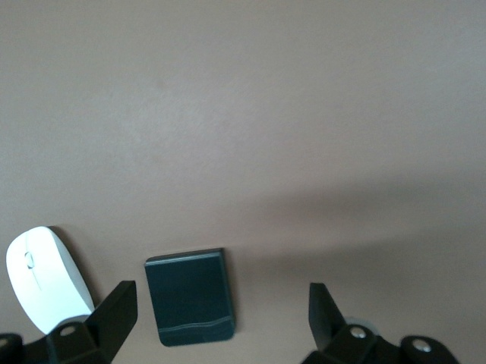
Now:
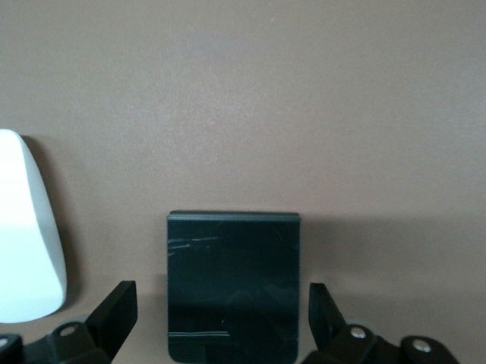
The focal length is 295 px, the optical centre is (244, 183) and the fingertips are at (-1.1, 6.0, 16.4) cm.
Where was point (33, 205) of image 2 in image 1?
[66, 270]
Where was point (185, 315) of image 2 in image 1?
[166, 318]
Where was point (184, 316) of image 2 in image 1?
[166, 319]
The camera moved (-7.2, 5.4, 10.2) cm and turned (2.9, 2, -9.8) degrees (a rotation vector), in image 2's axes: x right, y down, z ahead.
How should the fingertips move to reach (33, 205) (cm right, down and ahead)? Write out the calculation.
Match in image 1: (66, 270)
Lens distortion: small
Corrected for the turn = (66, 270) rotated by (-2.9, -2, 9.8) degrees = (35, 255)
Parallax in y = 255 - 205 = 50 px
Pixels from centre = 255 - 183 = 72 px
Depth = (focal length * move down - pixels from centre * move ahead) / parallax = (295 * 5.4 - 72 * 10.2) / 50 = (1593 - 734.4) / 50 = 858.6 / 50 = 17.2 cm
Right of the camera: about -12.6 cm
Down from the camera: about 1.3 cm
Offset = (right, down, depth) - fingertips = (-12.6, 1.3, 17.2) - (-1.1, 6.0, 16.4) = (-11.5, -4.7, 0.8) cm
Would the fingertips close on that exact spot? no
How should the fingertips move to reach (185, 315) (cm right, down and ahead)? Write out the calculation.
Match in image 1: (166, 318)
Lens distortion: small
Corrected for the turn = (166, 318) rotated by (-2.9, -2, 9.8) degrees = (129, 321)
Parallax in x = 129 - 185 = -56 px
Pixels from centre = 129 - 244 = -115 px
Depth = (focal length * move right - pixels from centre * move ahead) / parallax = (295 * (-7.2) - (-115) * 10.2) / (-56) = (-2124 - (-1173)) / (-56) = -951 / (-56) = 17.0 cm
Right of the camera = (x - centre x) * depth / focal length = (185 - 244) * 17.0 / 295 = -3.4 cm
Down from the camera = (y - centre y) * depth / focal length = (315 - 183) * 17.0 / 295 = 7.6 cm
Offset = (right, down, depth) - fingertips = (-3.4, 7.6, 17.0) - (-1.1, 6.0, 16.4) = (-2.3, 1.6, 0.6) cm
Would the fingertips close on that exact spot? maybe
